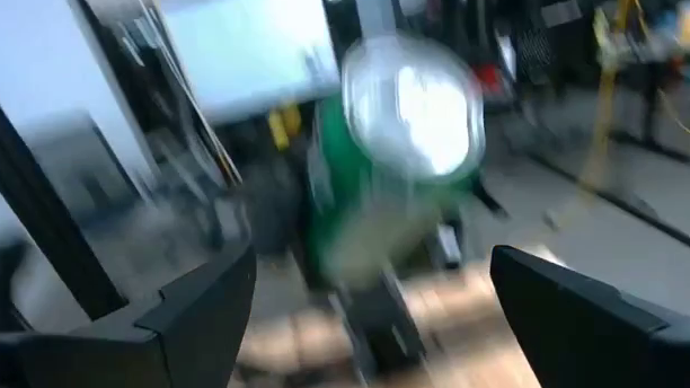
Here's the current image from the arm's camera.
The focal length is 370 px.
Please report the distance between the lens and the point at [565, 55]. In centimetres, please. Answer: About 195.7 centimetres
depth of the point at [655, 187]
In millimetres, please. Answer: About 2270 millimetres
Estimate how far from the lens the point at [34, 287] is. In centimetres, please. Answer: About 266.4 centimetres
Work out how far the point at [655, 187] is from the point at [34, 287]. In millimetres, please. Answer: About 4318 millimetres
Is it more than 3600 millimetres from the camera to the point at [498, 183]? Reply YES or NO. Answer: NO
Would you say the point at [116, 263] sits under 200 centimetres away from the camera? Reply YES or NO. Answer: NO
